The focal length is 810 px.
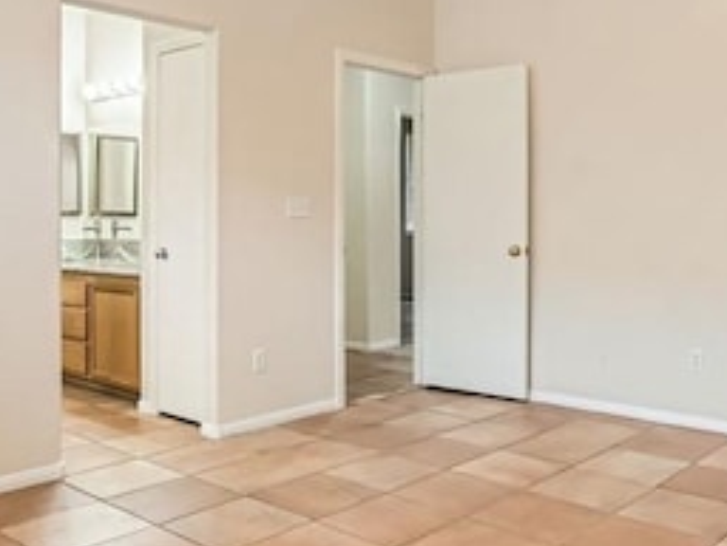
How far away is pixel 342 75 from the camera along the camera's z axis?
4.84 m

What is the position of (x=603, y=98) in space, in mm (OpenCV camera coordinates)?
(1440, -1050, 4675)

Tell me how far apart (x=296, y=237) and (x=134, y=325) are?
1194 millimetres

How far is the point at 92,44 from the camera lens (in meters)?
6.71

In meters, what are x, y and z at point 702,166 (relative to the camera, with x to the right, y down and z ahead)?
(1.86, -0.59, 4.28)

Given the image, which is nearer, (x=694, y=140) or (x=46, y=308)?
(x=46, y=308)

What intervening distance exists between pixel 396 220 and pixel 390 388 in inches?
81.9

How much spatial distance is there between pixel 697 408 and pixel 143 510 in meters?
2.91

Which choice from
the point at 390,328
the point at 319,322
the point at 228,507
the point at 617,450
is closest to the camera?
the point at 228,507

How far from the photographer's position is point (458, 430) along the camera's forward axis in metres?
4.46

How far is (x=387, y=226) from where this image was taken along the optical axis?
7205 mm

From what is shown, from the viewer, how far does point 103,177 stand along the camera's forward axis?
21.3ft

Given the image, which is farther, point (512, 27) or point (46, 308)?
point (512, 27)

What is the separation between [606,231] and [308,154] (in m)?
1.82

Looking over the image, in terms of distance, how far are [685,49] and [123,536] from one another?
3.66m

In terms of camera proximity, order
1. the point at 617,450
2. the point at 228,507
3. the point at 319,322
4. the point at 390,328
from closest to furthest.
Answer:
1. the point at 228,507
2. the point at 617,450
3. the point at 319,322
4. the point at 390,328

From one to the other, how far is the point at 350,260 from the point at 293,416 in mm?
2695

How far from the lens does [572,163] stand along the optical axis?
4.85 m

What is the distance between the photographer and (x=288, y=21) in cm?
451

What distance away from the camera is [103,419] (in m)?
4.77

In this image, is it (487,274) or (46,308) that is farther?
(487,274)

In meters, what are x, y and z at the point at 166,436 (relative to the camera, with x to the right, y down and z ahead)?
(-1.03, 0.84, 4.39)

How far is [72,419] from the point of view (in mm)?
4776
